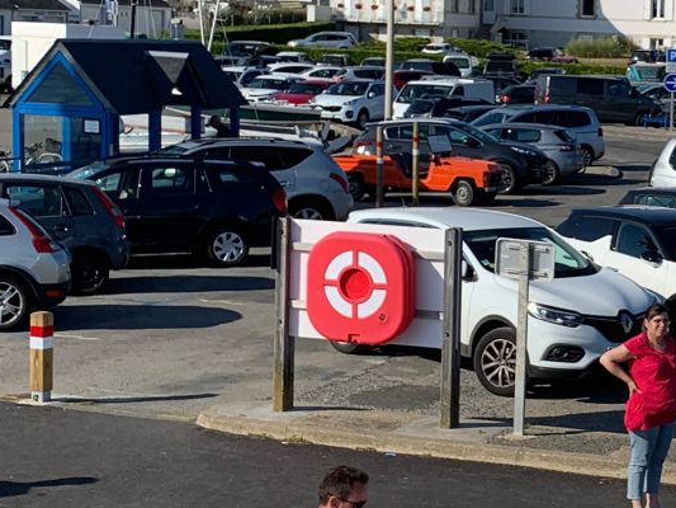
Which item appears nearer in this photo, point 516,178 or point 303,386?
point 303,386

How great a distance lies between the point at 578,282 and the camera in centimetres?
1667

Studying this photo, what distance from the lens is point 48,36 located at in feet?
158

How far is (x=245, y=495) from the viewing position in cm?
1265

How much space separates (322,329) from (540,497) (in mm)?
3101

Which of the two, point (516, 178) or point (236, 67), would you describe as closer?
point (516, 178)

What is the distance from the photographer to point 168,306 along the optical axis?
69.4 ft

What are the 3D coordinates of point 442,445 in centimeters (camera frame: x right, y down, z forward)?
(67, 124, 1388)

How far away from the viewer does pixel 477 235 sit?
17700mm

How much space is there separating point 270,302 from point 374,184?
38.9 feet

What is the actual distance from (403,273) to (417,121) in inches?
804

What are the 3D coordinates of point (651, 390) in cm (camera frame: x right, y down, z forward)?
(170, 75, 1154)

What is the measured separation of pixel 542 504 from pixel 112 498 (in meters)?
2.46

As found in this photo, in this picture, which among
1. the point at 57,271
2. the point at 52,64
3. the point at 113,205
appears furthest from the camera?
the point at 52,64

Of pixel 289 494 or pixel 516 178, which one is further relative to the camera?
pixel 516 178

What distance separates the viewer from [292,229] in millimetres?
15284

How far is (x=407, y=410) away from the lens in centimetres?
1539

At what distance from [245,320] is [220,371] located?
2.95 meters

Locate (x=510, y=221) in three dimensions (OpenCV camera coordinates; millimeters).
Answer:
(1507, -285, 18721)

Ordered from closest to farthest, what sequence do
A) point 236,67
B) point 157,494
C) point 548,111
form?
1. point 157,494
2. point 548,111
3. point 236,67

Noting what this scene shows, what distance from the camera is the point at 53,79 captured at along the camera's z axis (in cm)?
3090

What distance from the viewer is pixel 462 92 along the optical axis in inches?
2167

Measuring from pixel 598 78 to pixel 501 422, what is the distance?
44.5 meters
